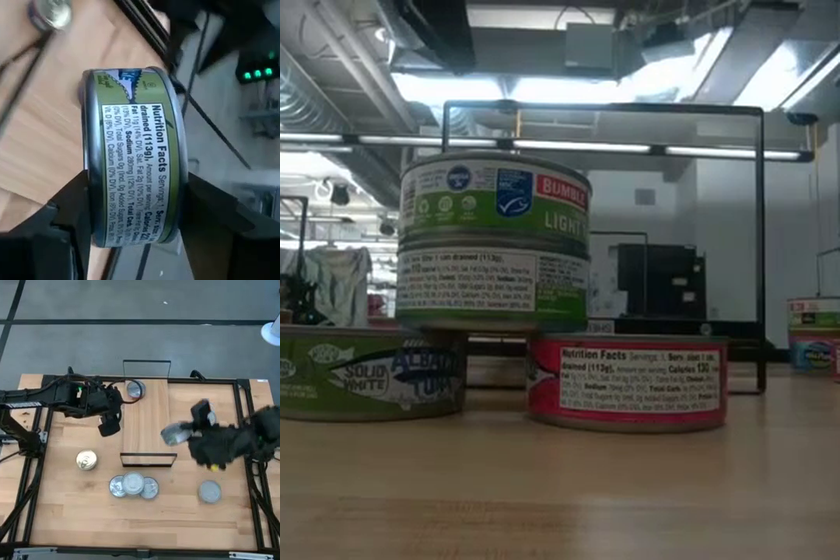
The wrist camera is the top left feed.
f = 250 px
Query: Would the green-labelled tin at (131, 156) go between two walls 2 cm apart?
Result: No
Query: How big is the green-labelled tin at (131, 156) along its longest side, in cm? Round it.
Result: 7 cm
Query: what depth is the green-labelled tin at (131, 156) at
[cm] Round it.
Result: 9 cm
